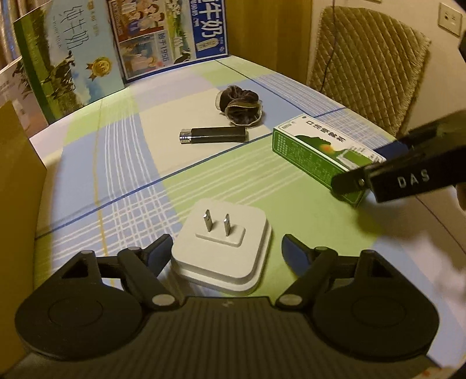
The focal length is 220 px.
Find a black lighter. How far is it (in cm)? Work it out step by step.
Position in the image: (214, 136)
Opposite edges: (179, 135), (247, 134)
Apparent size = √((247 - 179)² + (135 - 134)²) = 68 px
Physical size ≈ 8.2 cm
Depth = focal length × physical size / apparent size = 220 × 8.2 / 68 = 26.5 cm
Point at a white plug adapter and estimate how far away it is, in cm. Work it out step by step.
Position in the image: (247, 230)
Opposite edges: (179, 232), (265, 257)
Apparent size = √((265 - 179)² + (257 - 232)²) = 90 px
Physical size ≈ 6.1 cm
Depth = focal length × physical size / apparent size = 220 × 6.1 / 90 = 14.9 cm
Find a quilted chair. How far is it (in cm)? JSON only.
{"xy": [370, 67], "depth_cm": 52.4}
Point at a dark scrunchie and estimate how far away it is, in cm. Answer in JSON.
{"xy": [240, 106], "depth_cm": 25.8}
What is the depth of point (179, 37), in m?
0.429
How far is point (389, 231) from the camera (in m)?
0.156
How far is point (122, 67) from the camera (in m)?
0.414
